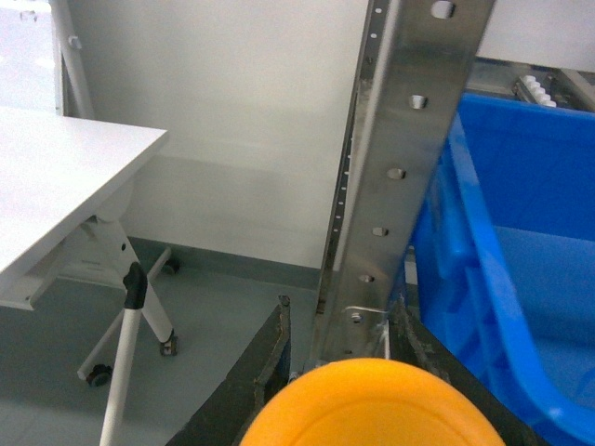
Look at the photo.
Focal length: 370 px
The yellow-capped button at (372, 410) is how far from the camera? (Unit: cm)
=> About 6 centimetres.
Please report the distance between the lens and the spot at (455, 229). (Unit: cm)
=> Close to 24 centimetres.
Which is the more faraway one, the spot at (184, 341) or the spot at (525, 173)?
=> The spot at (184, 341) is further.
Which of these two is further from the camera: the spot at (416, 48), the spot at (477, 150)?
=> It would be the spot at (477, 150).
Which is the closer of the two, the spot at (79, 362) or the spot at (380, 199)?
=> Should be the spot at (380, 199).
